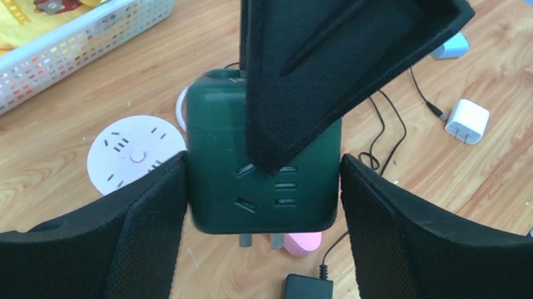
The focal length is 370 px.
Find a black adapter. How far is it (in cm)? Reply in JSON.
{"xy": [307, 290], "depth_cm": 32.9}
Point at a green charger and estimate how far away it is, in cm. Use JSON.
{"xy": [245, 202], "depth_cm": 13.2}
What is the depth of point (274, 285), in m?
0.356
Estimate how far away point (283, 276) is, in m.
0.362
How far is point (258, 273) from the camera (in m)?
0.360
